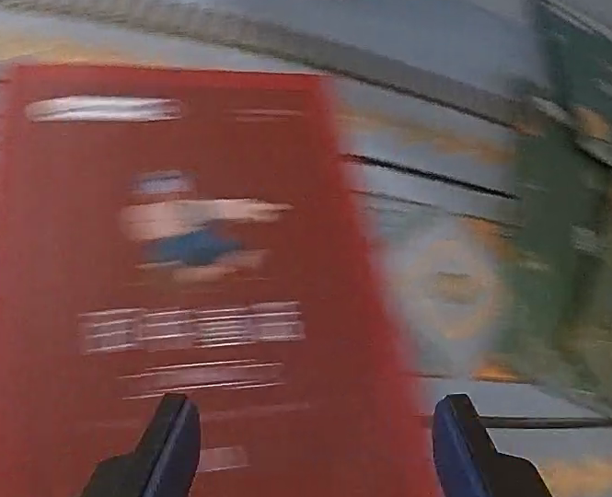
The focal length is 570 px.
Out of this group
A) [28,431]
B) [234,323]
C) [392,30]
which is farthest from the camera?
[392,30]

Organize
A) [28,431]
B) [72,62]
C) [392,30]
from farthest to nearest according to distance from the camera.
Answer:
[392,30], [72,62], [28,431]

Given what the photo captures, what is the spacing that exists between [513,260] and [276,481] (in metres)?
0.160

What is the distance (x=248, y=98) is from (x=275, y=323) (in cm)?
11.2

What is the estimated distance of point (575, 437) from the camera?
235 millimetres

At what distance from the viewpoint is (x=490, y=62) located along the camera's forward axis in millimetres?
359

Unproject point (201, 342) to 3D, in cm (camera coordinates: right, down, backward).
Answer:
(-3.7, 3.3, -19.7)

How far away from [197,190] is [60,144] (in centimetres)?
6.1

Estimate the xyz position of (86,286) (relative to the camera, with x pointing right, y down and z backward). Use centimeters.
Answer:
(-7.8, 1.3, -19.1)

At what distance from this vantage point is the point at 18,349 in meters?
0.172

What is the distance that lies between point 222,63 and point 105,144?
0.260ft

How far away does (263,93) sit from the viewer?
0.266 m

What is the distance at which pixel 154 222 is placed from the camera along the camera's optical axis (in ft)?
0.699

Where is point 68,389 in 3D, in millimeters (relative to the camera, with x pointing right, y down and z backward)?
(-79, 47, -173)

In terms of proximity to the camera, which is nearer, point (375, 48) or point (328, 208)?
point (328, 208)

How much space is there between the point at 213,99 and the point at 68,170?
0.251 ft

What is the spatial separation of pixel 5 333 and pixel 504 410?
0.664 feet

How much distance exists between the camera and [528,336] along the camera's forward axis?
0.250 m

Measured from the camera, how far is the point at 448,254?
0.853 feet

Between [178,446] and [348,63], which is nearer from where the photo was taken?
[178,446]

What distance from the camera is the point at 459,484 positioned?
9.1 centimetres

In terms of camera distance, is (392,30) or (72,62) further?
(392,30)

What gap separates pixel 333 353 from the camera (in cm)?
21.3
